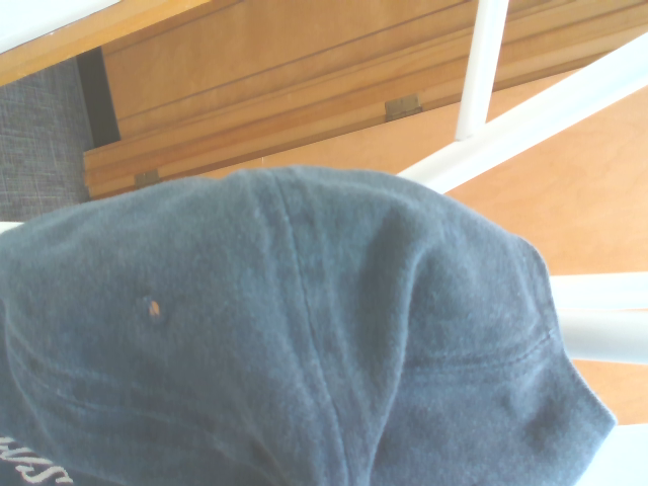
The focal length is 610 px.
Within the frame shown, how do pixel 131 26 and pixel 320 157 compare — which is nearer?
pixel 131 26

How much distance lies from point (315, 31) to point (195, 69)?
1.130ft

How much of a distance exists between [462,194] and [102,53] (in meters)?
1.064

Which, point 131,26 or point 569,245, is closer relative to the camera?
point 131,26

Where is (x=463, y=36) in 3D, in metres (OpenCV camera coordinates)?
(0.307, -0.447, 1.377)

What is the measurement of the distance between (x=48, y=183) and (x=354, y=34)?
863 mm

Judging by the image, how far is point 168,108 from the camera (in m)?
1.662

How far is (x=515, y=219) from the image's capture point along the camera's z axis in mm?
1405

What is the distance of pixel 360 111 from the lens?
1482 millimetres

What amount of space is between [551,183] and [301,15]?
0.717 metres

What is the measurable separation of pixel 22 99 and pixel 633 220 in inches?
57.37

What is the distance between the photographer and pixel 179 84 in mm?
1647

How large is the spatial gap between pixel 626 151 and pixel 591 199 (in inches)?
4.74

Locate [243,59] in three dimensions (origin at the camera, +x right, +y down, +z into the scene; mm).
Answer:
(-210, -457, 1578)

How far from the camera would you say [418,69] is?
1.422 meters

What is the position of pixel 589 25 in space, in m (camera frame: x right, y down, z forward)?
(0.514, -0.413, 1.207)

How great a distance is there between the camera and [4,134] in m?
1.480

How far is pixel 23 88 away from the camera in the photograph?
154.7 cm

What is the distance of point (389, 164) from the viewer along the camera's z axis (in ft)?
4.718

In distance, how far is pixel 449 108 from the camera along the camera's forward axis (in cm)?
138.1
